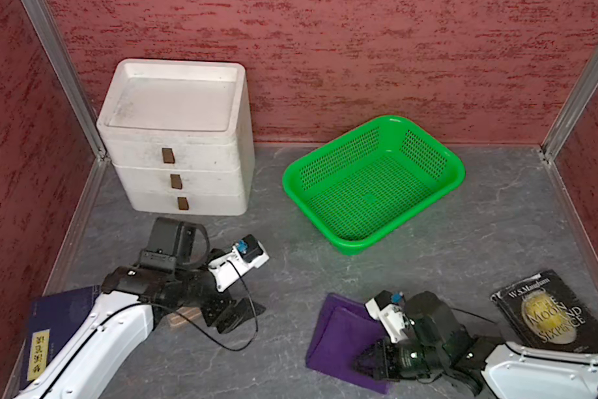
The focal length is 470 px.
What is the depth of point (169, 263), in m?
0.65
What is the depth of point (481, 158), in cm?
121.8
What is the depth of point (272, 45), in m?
1.04
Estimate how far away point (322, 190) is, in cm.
113.5
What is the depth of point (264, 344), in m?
0.90
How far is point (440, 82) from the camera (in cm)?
111.5
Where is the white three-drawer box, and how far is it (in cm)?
(179, 135), 90.3 cm
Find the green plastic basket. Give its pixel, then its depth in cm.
(352, 188), 114.1 cm
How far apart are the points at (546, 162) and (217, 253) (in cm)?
92.9
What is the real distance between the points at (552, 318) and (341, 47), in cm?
70.2
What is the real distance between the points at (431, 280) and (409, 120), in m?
0.40
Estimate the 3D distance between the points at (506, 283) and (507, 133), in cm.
44.3
